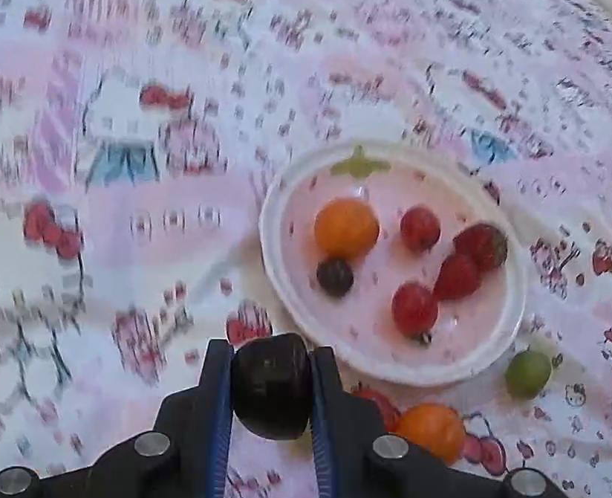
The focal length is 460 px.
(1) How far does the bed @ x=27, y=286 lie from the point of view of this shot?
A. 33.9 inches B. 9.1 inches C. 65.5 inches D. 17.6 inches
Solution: B
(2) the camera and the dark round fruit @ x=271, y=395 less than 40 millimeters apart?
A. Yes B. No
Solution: B
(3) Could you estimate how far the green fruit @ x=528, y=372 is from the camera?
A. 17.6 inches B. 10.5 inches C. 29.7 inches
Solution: B
